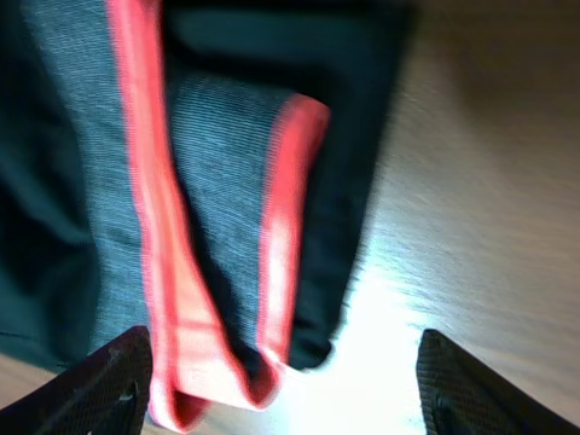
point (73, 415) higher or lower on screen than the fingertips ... lower
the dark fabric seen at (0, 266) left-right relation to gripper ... left
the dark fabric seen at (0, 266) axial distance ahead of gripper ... 79 mm
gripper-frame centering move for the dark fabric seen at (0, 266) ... left 131 mm, then down 24 mm
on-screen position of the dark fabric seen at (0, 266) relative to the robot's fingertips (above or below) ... above
